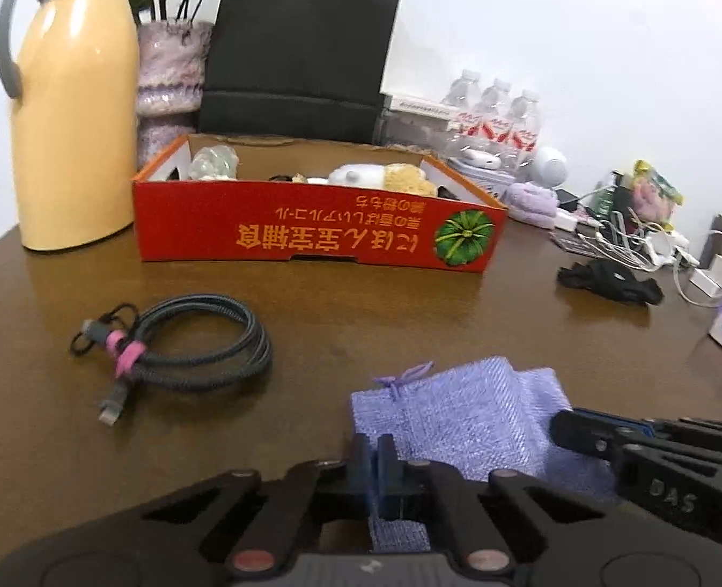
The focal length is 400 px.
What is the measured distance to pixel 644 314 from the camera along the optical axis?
1.281 feet

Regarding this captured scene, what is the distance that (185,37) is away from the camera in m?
0.42

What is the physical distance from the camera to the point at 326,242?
1.060 ft

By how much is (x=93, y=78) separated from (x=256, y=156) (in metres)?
0.25

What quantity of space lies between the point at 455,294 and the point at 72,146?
35.9cm

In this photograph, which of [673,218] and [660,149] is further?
[673,218]

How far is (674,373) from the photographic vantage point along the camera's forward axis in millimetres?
291

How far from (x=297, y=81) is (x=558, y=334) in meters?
0.46

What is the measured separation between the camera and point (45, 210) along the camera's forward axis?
27.1 cm

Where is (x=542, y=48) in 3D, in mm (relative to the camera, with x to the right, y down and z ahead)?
(322, -468, 580)

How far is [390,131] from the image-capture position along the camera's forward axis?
1.788ft

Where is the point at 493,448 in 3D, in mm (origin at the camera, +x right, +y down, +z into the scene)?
(57, 66, 156)

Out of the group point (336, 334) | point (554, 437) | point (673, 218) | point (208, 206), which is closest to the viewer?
point (554, 437)

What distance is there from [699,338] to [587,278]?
0.20m

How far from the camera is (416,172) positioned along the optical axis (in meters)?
0.47

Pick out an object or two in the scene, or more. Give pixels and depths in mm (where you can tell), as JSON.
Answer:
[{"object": "purple woven drawstring pouch", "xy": [469, 418], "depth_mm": 168}, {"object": "black paper bag", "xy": [302, 52], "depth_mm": 474}, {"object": "red cardboard box", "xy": [317, 229], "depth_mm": 315}, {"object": "purple vase", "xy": [168, 80], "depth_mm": 445}, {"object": "coiled dark cable", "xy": [190, 343]}, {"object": "yellow thermos jug", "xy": [76, 122], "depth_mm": 254}]

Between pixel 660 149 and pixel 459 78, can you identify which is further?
pixel 660 149

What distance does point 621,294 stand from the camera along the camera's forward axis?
1.285ft
